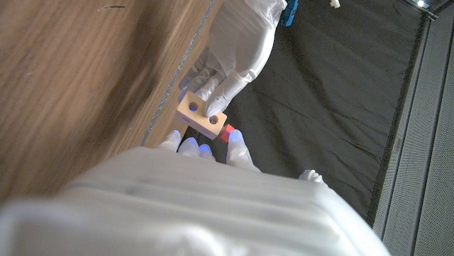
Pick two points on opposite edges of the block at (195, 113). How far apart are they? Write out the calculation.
Physical size ~ 6.1 cm
Edges: (180, 103), (220, 129)
Size in the image = sqrt((220 - 180)**2 + (129 - 103)**2) = 48 px
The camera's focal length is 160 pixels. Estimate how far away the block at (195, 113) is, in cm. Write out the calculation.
Distance from the camera = focal length * physical size / size in the image = 160 * 6.1 / 48 = 20.3 cm
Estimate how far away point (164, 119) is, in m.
0.41
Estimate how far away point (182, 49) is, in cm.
36.8
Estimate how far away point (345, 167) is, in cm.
65.0
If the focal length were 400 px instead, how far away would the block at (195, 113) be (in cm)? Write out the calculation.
Distance from the camera = focal length * physical size / size in the image = 400 * 6.1 / 48 = 50.8 cm
